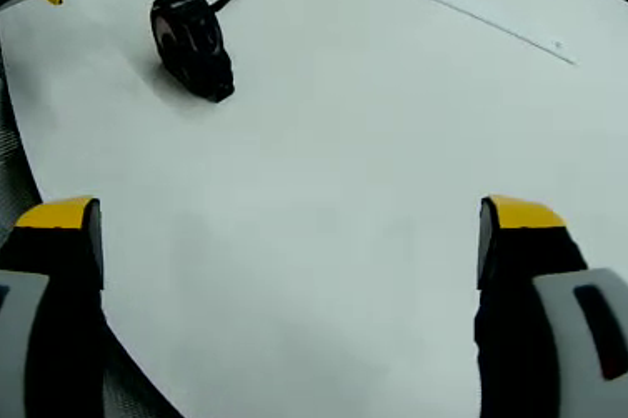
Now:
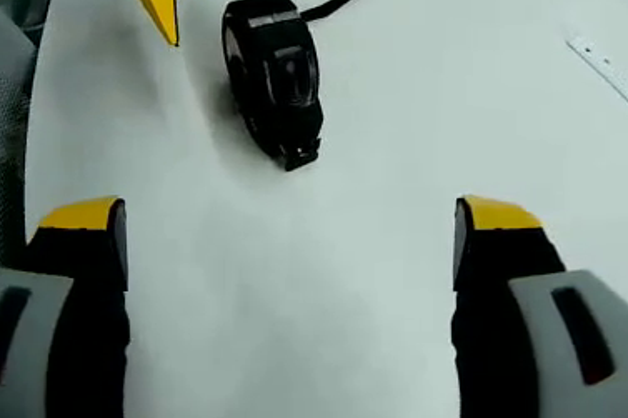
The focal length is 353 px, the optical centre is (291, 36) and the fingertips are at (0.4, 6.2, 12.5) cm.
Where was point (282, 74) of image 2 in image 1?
[198, 29]
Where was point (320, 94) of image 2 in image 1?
[225, 47]
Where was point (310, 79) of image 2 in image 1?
[216, 34]
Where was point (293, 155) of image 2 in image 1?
[218, 90]
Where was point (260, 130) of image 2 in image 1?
[191, 78]
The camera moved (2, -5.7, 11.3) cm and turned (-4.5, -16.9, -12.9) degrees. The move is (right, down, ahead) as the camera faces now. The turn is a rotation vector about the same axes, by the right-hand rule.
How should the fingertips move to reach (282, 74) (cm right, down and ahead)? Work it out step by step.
Same point in image 1: (198, 29)
Lens distortion: small
Without the rotation = (198, 29) rotated by (4.5, 16.9, 12.9) degrees = (310, -7)
Shift in y = -7 - 74 = -81 px
Pixels from centre = -7 - 36 = -43 px
Depth = (focal length × move down - pixels from centre × move ahead) / shift = (353 × (-5.7) - (-43) × 11.3) / (-81) = (-2012.1 - (-485.9)) / (-81) = -1526.2 / (-81) = 18.8 cm
Right of the camera = (x - centre x) × depth / focal length = (282 - 291) × 18.8 / 353 = -0.5 cm
Down from the camera = (y - centre y) × depth / focal length = (74 - 36) × 18.8 / 353 = 2.0 cm
From the fingertips = (right, down, depth) - fingertips = (-0.5, 2.0, 18.8) - (0.4, 6.2, 12.5) = (-0.9, -4.2, 6.3) cm
Would the fingertips close on that exact spot? no
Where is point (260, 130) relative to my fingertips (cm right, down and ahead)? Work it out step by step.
Same point in image 1: (191, 78)
Lens distortion: small
Without the rotation = (191, 78) rotated by (4.5, 16.9, 12.9) degrees = (294, 38)
Shift in y = 38 - 130 = -92 px
Pixels from centre = 38 - 36 = 2 px
Depth = (focal length × move down - pixels from centre × move ahead) / shift = (353 × (-5.7) - 2 × 11.3) / (-92) = (-2012.1 - 22.6) / (-92) = -2034.7 / (-92) = 22.1 cm
Right of the camera = (x - centre x) × depth / focal length = (260 - 291) × 22.1 / 353 = -1.9 cm
Down from the camera = (y - centre y) × depth / focal length = (130 - 36) × 22.1 / 353 = 5.9 cm
From the fingertips = (right, down, depth) - fingertips = (-1.9, 5.9, 22.1) - (0.4, 6.2, 12.5) = (-2.3, -0.3, 9.6) cm
Would the fingertips close on that exact spot? no
